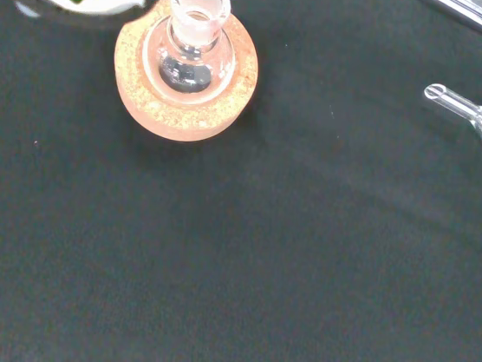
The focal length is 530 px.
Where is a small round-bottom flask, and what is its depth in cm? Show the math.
Pixel: (187, 60)
Opposite edges: (121, 98), (246, 32)
Size in pixels = √((246 − 121)² + (98 − 32)²) = 141 px
Real size ≈ 8.0 cm
Distance = focal length × real size ÷ size in pixels = 530 × 8.0 ÷ 141 = 30.1 cm
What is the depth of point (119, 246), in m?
0.292
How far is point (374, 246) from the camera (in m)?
0.331
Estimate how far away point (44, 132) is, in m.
0.295
